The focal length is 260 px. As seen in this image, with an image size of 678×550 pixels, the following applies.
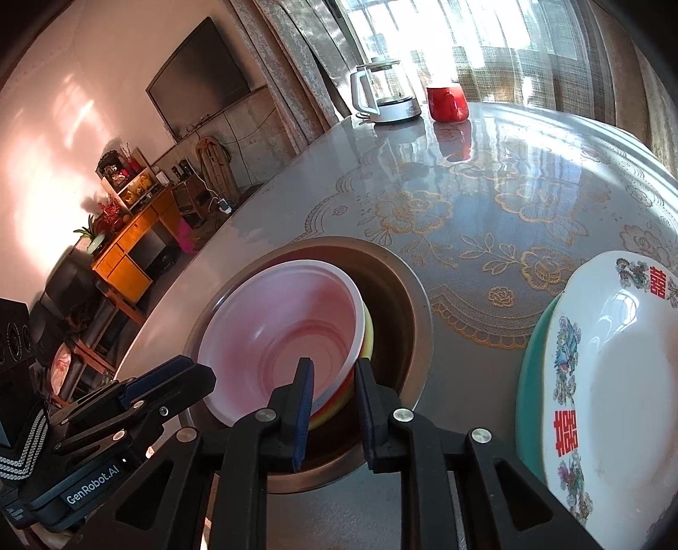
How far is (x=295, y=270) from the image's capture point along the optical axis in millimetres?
175

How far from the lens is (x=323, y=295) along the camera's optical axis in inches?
6.85

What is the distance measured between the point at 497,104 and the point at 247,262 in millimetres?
764

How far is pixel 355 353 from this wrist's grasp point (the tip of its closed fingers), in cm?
1.7

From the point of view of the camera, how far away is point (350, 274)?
181mm

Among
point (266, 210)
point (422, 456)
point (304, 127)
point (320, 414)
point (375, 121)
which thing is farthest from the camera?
point (304, 127)

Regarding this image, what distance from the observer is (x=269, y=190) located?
0.464 m

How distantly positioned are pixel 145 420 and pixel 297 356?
4.37 inches

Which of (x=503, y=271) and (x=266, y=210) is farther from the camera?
(x=266, y=210)

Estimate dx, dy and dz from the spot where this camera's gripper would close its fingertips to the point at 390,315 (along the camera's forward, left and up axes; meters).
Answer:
(0.023, -0.032, 0.025)

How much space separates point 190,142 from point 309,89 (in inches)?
51.92

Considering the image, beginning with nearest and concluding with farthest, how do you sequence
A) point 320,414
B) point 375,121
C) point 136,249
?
point 320,414 < point 375,121 < point 136,249

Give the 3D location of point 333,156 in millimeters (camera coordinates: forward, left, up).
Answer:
(470, 1, 279)

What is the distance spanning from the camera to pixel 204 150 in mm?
1506

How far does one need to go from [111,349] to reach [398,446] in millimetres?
3091

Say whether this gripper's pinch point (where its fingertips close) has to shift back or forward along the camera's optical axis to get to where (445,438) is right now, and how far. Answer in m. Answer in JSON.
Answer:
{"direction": "back", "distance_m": 0.060}

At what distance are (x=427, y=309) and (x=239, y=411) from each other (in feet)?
0.414

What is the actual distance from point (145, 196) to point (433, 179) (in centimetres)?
288.7

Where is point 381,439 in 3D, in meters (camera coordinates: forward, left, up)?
(0.071, -0.015, -0.044)

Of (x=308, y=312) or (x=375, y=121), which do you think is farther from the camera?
(x=375, y=121)

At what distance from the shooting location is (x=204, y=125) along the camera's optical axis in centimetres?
136.9

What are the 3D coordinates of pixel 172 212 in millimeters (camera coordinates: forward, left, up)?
(2183, 1629, 849)

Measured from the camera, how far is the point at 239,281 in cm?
19.8

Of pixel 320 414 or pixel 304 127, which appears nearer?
pixel 320 414

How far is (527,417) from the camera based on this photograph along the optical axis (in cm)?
10.0

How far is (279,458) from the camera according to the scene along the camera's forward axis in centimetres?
6.4

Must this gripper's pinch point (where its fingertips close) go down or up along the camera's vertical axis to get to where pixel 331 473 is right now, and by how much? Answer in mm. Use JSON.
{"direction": "down", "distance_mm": 38}
